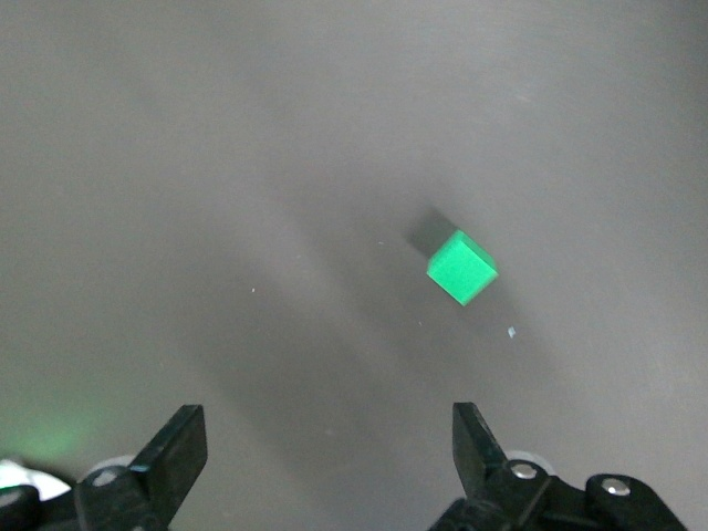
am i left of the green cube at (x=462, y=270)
Yes
